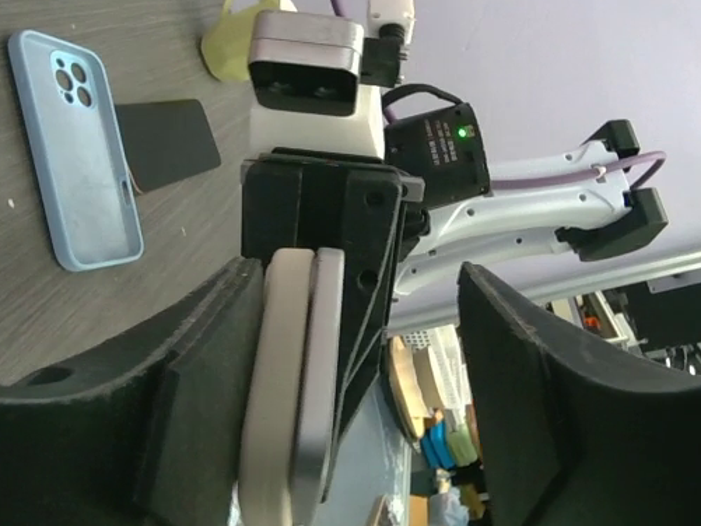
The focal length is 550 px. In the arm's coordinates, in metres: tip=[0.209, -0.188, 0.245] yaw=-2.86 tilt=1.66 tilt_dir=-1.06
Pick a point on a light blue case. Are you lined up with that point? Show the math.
Light blue case: pixel (74, 161)
Where the gripper would land if it went straight down: left of the picture
Gap right in the picture: about 0.024 m
Gap up in the picture: about 0.221 m
Picture right, in the arm's axes = (cos(yaw), sin(yaw)) = (cos(-2.86), sin(-2.86)) = (-0.961, -0.278)
Picture up, in the arm's axes = (-sin(yaw), cos(yaw)) = (0.278, -0.961)
Move = gap right * picture right + gap up * picture up = 0.024 * (-0.961, -0.278) + 0.221 * (0.278, -0.961) = (0.038, -0.219) m
Goal = tip + move = (0.209, -0.188) + (0.038, -0.219) = (0.247, -0.407) m
Length of the move = sqrt(0.038^2 + (-0.219)^2) = 0.222 m
Lined up (within 0.02 m)? 0.222 >= 0.02, so no
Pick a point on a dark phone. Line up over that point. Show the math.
Dark phone: pixel (168, 141)
Where the gripper would land if it went straight down: left of the picture
Gap right in the picture: about 0.080 m
Gap up in the picture: about 0.337 m
Picture right, in the arm's axes = (cos(yaw), sin(yaw)) = (cos(-2.86), sin(-2.86)) = (-0.961, -0.278)
Picture up, in the arm's axes = (-sin(yaw), cos(yaw)) = (0.278, -0.961)
Move = gap right * picture right + gap up * picture up = 0.080 * (-0.961, -0.278) + 0.337 * (0.278, -0.961) = (0.017, -0.346) m
Goal = tip + move = (0.209, -0.188) + (0.017, -0.346) = (0.226, -0.534) m
Length of the move = sqrt(0.017^2 + (-0.346)^2) = 0.346 m
Lined up to begin with (within 0.02 m)? 0.346 >= 0.02, so no
